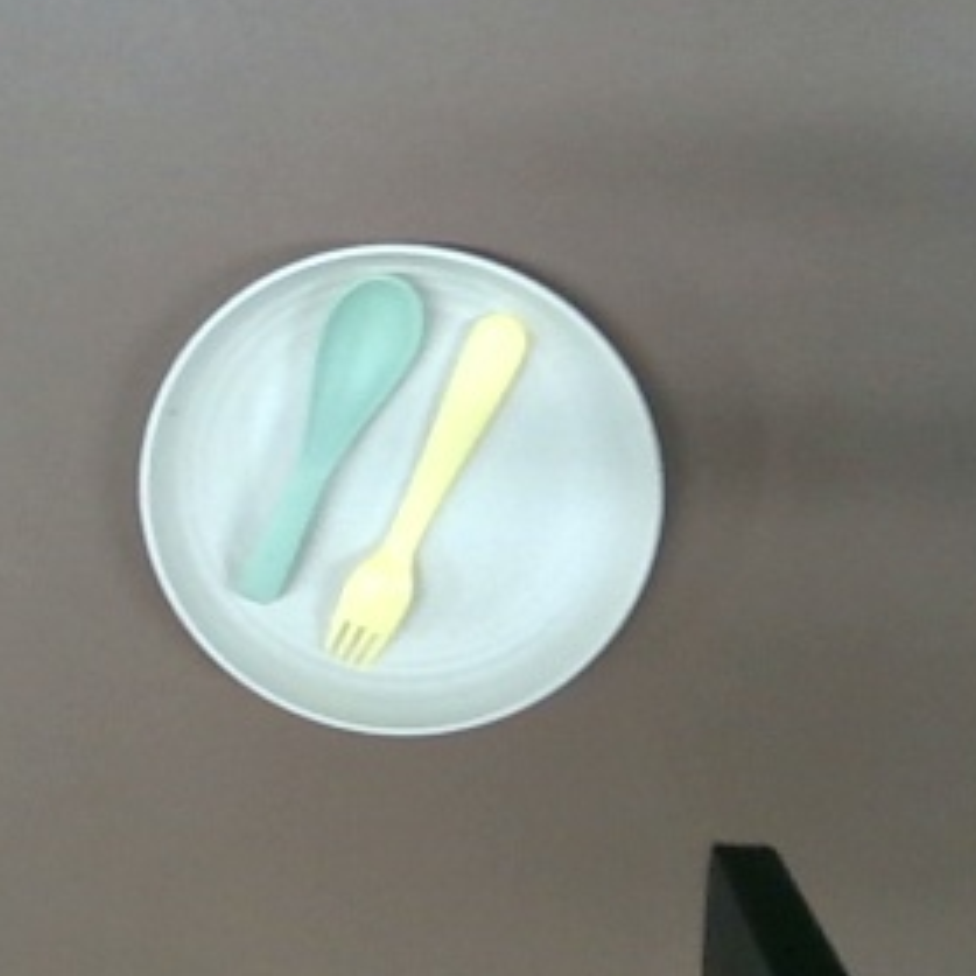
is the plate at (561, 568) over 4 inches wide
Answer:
Yep.
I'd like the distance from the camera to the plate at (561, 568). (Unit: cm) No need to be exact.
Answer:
Roughly 54 centimetres.
